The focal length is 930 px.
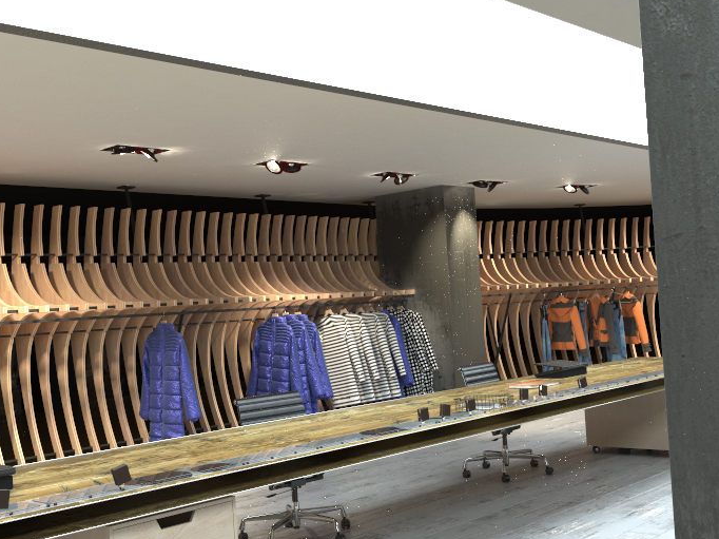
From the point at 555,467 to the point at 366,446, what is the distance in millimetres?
3140

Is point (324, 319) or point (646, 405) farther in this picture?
point (324, 319)

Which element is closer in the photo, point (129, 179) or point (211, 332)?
point (129, 179)

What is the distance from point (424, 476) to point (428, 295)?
421cm

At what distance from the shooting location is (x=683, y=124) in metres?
0.98

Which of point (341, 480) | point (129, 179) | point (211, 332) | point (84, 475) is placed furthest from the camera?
point (211, 332)

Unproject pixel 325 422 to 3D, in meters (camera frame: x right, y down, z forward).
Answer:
(-0.18, 0.83, 5.08)

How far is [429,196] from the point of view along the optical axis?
11317mm

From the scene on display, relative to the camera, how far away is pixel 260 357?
33.1 ft

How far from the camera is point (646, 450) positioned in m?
7.77

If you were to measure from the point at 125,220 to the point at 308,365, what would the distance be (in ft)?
7.73

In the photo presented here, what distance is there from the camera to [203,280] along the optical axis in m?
10.2

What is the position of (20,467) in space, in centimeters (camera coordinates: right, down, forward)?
(-149, 87, 418)

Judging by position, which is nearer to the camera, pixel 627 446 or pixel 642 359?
pixel 627 446

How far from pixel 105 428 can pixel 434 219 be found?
4503 millimetres

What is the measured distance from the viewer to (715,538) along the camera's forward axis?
3.15 ft

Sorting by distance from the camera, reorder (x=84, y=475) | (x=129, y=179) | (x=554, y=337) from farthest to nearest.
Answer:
(x=554, y=337)
(x=129, y=179)
(x=84, y=475)

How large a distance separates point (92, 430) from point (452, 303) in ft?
14.4

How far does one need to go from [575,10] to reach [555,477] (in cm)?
395

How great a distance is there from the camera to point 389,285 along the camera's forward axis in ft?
38.7

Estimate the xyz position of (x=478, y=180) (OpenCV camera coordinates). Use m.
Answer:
(1.40, -1.04, 10.99)

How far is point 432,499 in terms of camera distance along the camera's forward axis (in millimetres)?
6453

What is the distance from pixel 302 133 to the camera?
7495 mm
